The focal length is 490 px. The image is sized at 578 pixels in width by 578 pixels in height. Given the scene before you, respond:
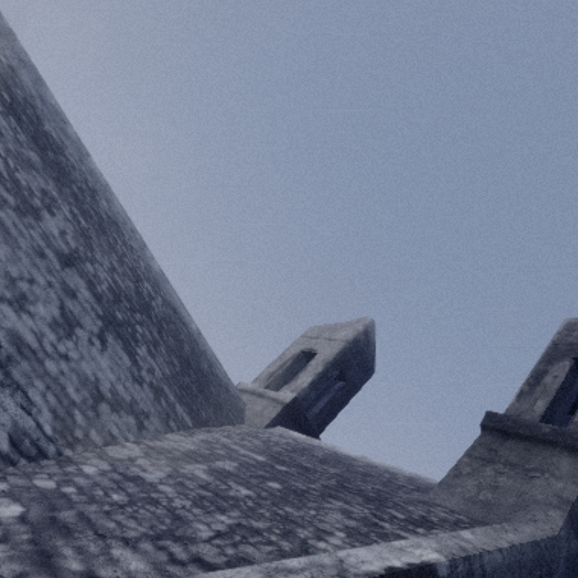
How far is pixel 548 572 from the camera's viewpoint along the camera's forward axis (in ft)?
13.3

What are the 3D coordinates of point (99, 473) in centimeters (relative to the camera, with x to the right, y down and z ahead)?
(-166, 163, 409)

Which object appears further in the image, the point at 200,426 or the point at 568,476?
the point at 200,426

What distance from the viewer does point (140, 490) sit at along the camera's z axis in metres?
3.84

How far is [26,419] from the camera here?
167 inches

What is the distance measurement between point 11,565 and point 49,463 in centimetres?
197

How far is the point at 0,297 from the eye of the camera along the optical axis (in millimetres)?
4628

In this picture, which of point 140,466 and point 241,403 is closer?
point 140,466

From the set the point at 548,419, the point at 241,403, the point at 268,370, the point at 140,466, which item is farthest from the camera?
the point at 268,370

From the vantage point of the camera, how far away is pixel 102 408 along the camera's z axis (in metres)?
5.33

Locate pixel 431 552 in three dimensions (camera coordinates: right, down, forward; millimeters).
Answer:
(941, 1762, 3105)

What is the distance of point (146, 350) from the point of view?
22.6 feet

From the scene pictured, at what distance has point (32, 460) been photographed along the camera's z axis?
408 cm

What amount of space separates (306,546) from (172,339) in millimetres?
5230

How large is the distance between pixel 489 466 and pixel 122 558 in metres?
4.32

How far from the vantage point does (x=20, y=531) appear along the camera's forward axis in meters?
2.70

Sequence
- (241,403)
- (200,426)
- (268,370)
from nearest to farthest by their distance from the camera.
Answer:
(200,426) → (241,403) → (268,370)

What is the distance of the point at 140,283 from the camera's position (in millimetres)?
7826

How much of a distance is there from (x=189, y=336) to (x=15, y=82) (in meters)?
4.57

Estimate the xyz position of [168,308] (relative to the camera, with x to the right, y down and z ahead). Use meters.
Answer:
(-2.11, 0.36, 8.41)

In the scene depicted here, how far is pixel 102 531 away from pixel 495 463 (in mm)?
4361

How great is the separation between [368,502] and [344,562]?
224 cm

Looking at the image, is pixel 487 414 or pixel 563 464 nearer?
pixel 563 464
